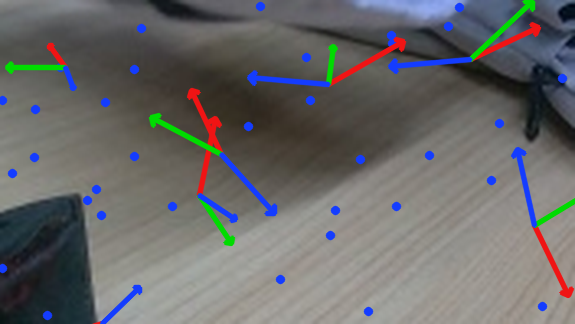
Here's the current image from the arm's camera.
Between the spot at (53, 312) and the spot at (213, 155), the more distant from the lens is the spot at (213, 155).
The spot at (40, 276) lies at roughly 8.0 centimeters from the camera.
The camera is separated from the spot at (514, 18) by 28.5 centimeters.
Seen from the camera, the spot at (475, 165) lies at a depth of 24.8 centimeters.
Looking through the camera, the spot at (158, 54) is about 34.4 centimeters away.
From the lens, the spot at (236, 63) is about 33.1 centimeters away.
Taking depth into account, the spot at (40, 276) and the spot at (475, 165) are 19.3 centimeters apart.
